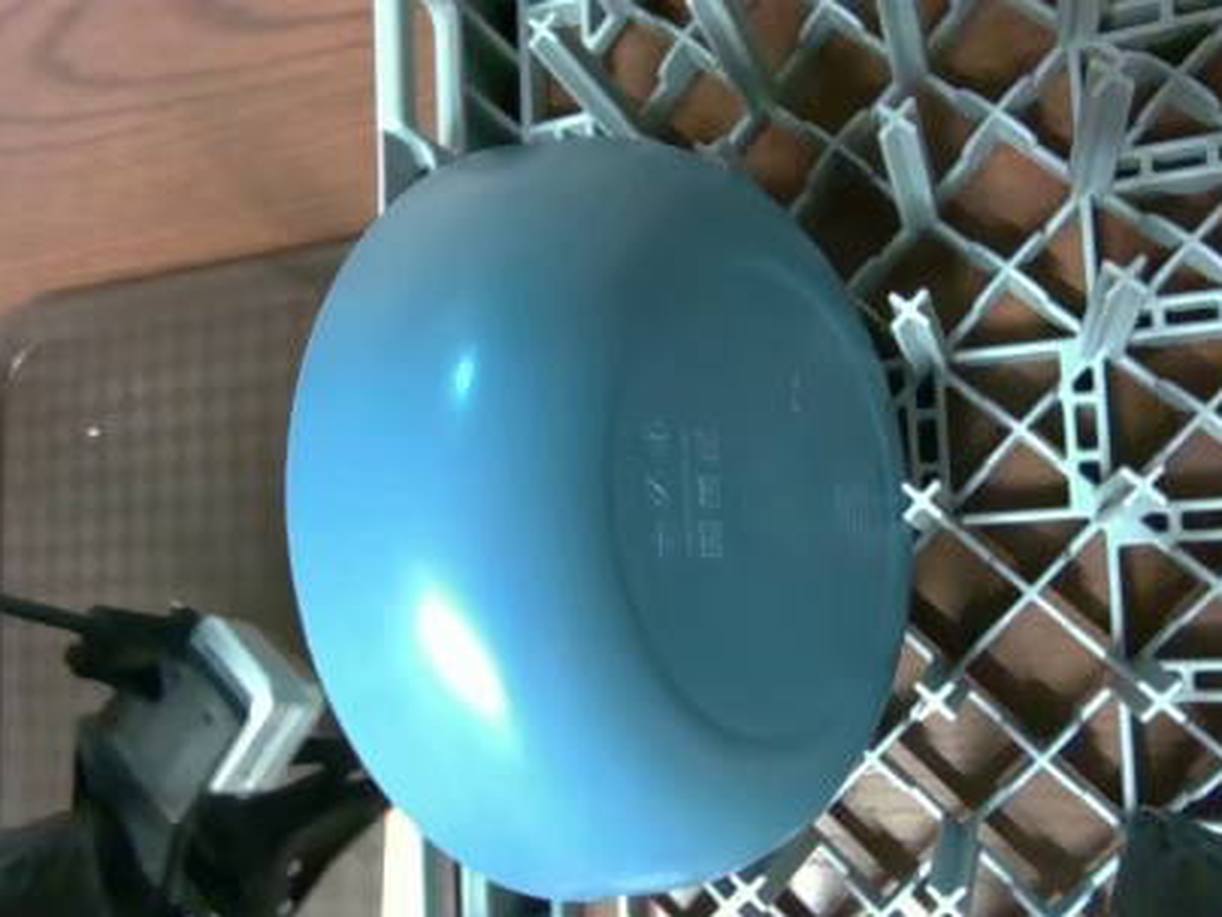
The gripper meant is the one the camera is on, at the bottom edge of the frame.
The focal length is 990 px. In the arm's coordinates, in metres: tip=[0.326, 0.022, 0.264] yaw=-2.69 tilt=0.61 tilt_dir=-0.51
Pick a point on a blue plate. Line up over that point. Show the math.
Blue plate: at (603, 534)
Going straight down, the gripper lands at: (871, 714)
Gap right in the image ≈ -0.039 m
Gap up in the image ≈ 0.042 m
Image right, in the arm's axes = (cos(yaw), sin(yaw)) = (cos(-2.69), sin(-2.69)) = (-0.900, -0.436)
Image up, in the arm's axes = (-sin(yaw), cos(yaw)) = (0.436, -0.900)
Move = gap right × image right + gap up × image up = -0.039 × (-0.900, -0.436) + 0.042 × (0.436, -0.900) = (0.053, -0.021) m
Goal = tip + move = (0.326, 0.022) + (0.053, -0.021) = (0.379, 0.001) m
Length of the move = √(0.053² + (-0.021)²) = 0.057 m
Lined up already (within 0.02 m)? 0.057 ≥ 0.02, so no
